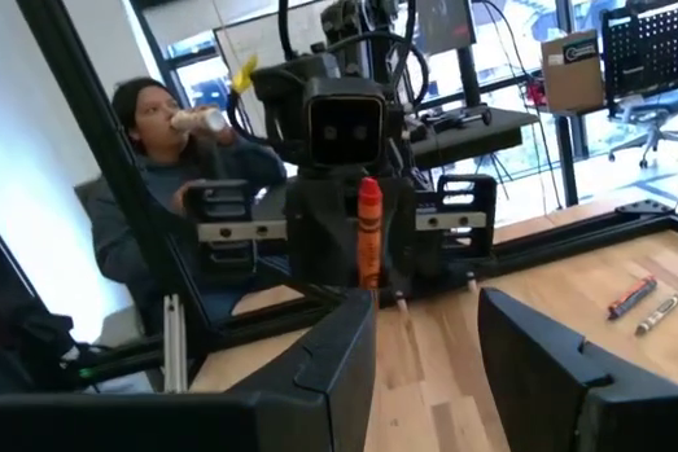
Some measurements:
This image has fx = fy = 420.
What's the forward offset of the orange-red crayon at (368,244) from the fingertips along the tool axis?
about 6.0 centimetres
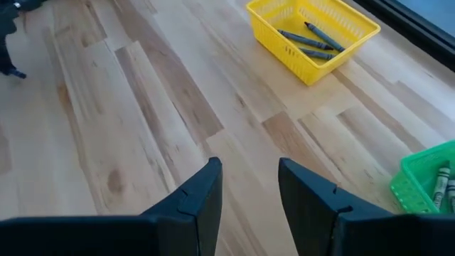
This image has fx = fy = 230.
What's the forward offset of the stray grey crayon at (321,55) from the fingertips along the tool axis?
about 26.5 centimetres
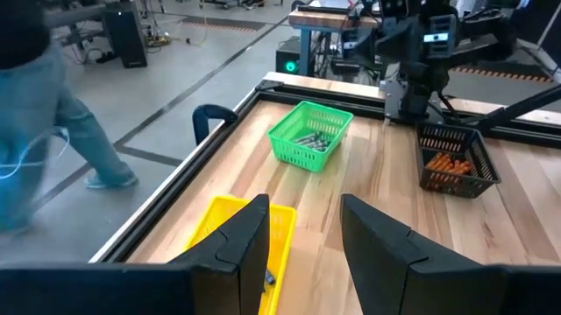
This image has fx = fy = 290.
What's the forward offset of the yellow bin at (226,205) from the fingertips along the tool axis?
about 23.8 centimetres
